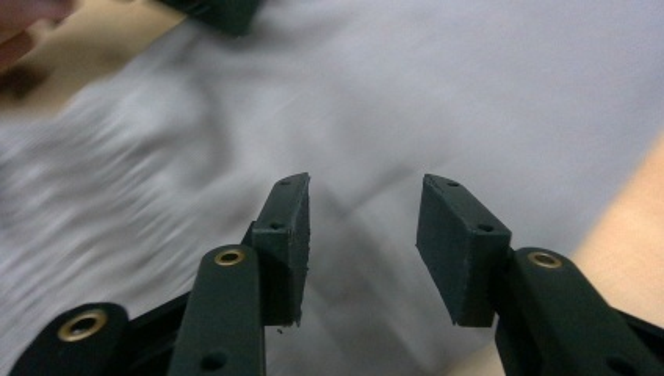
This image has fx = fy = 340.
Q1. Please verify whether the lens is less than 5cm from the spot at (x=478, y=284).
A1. No

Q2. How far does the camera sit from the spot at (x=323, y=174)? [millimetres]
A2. 148mm

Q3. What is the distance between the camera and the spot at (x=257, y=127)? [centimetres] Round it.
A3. 16cm

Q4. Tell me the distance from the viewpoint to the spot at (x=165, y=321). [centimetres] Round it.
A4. 6cm

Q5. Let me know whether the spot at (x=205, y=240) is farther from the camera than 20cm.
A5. No

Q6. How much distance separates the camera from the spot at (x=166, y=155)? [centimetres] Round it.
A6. 16cm

